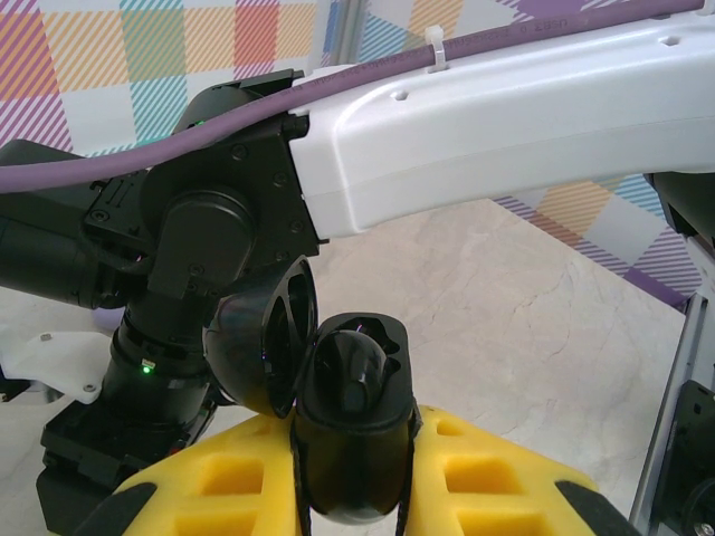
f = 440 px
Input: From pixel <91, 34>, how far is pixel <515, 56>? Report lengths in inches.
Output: They're about 22.0 in apart.
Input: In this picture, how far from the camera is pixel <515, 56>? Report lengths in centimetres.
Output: About 15.8 cm from the camera.
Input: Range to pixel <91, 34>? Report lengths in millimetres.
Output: Approximately 520 mm.
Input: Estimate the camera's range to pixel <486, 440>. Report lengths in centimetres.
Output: I'd estimate 7.1 cm.
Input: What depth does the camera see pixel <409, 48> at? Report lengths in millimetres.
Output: That's 793 mm.
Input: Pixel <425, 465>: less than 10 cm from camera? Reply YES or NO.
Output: YES
